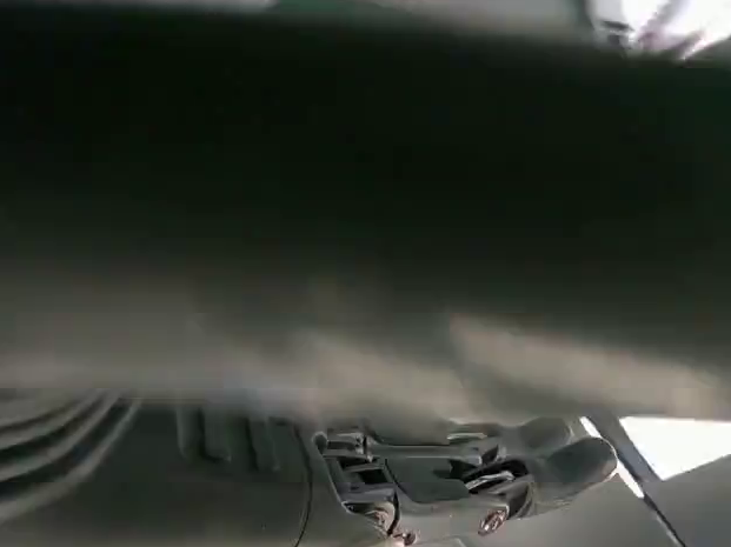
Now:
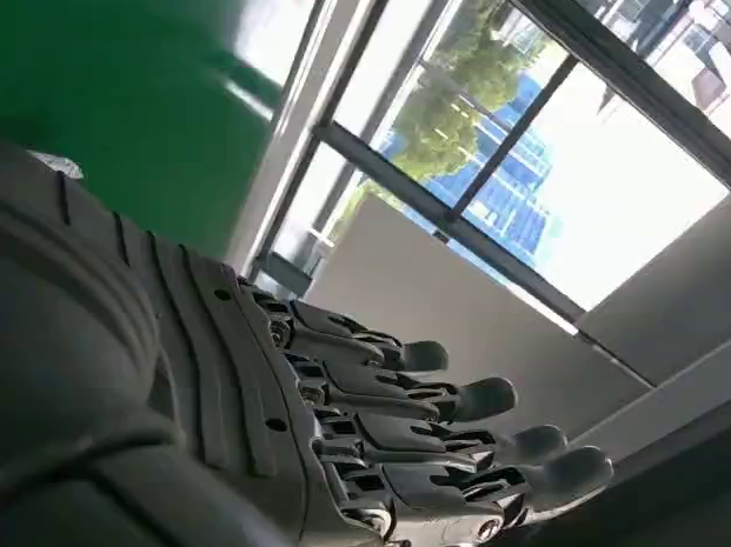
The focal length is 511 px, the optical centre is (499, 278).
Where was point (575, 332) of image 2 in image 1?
[645, 489]
